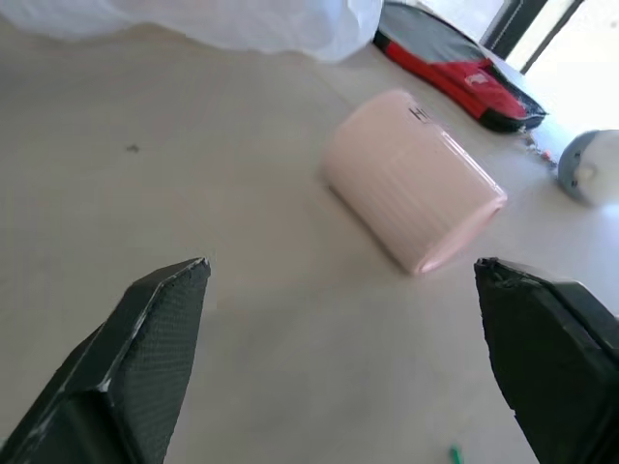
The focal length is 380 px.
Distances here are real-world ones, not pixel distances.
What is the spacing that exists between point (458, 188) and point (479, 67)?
0.425 metres

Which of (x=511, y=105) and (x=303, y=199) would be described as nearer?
(x=303, y=199)

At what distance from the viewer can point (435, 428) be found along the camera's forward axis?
0.160 meters

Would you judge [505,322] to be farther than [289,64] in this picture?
No

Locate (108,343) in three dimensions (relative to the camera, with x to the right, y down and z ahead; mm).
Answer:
(-32, 18, 62)

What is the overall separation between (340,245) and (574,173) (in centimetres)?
32.9

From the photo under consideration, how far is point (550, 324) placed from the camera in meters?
0.069

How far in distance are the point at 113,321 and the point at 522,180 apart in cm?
45.3

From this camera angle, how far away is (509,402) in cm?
8.1

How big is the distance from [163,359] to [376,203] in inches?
7.58

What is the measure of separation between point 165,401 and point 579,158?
0.470 m

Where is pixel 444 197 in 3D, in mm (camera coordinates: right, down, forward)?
(83, -20, 224)

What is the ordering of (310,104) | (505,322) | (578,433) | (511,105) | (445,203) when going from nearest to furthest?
(578,433), (505,322), (445,203), (310,104), (511,105)

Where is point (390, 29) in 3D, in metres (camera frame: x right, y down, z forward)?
(0.118, -0.279, 0.520)

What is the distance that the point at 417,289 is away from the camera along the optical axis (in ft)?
0.749

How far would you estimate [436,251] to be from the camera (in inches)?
9.13

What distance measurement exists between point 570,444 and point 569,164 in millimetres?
442

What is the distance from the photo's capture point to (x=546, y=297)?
72 mm

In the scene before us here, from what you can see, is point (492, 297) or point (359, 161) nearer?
point (492, 297)

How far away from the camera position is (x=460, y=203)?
22.2 centimetres

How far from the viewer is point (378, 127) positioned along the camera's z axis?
241mm

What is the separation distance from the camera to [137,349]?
2.47 inches

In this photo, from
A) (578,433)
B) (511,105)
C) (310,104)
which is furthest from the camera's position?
(511,105)
